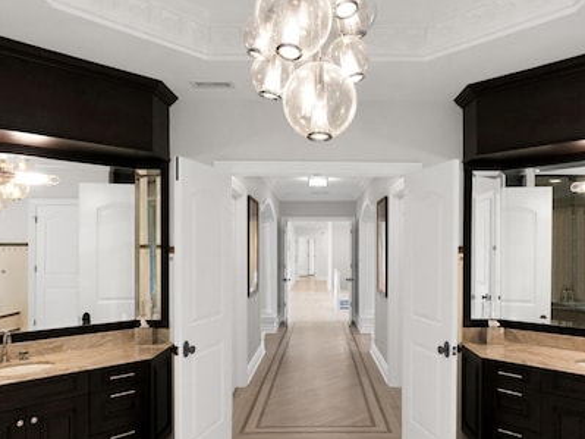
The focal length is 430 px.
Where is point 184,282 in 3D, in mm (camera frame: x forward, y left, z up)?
(2899, 708, -428)

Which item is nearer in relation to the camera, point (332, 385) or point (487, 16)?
point (487, 16)

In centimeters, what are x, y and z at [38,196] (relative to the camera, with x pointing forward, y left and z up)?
(329, 181, 15)

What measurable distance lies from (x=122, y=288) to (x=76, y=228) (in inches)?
22.0

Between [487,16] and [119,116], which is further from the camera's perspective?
[119,116]

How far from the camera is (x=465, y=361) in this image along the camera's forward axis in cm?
324

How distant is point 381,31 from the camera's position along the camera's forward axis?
288cm

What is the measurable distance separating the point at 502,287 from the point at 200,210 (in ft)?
7.93

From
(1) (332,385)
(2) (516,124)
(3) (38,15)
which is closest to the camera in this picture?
(3) (38,15)

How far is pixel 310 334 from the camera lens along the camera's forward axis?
26.5 feet

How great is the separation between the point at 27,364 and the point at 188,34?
2.41 meters

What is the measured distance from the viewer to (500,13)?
2539 millimetres

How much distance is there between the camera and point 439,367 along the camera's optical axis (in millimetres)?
2879

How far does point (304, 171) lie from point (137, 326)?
1841mm

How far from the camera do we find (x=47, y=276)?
328 centimetres

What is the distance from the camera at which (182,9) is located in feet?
9.32

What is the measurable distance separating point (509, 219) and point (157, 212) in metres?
2.83

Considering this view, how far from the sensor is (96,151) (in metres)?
3.40

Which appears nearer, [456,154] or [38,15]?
[38,15]

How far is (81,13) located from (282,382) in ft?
13.6

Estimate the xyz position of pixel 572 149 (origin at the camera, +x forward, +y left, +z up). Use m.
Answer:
(3.00, -2.04, 0.51)

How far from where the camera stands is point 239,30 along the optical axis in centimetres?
296

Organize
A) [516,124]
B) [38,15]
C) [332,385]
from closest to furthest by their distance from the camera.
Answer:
[38,15], [516,124], [332,385]
